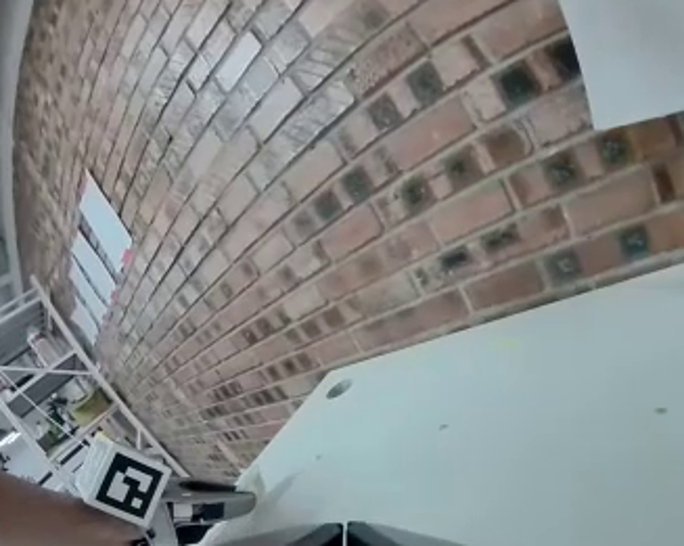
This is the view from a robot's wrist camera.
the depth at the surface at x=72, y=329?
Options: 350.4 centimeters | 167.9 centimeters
167.9 centimeters

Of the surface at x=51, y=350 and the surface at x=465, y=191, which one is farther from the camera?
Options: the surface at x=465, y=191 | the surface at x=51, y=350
the surface at x=51, y=350

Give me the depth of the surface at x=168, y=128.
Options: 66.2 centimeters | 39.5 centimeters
66.2 centimeters

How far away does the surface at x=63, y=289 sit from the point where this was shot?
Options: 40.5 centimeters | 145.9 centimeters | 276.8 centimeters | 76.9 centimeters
145.9 centimeters

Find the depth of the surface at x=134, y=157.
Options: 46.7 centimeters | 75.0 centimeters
75.0 centimeters

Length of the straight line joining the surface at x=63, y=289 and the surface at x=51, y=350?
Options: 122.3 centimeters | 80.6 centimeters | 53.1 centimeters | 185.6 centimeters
53.1 centimeters

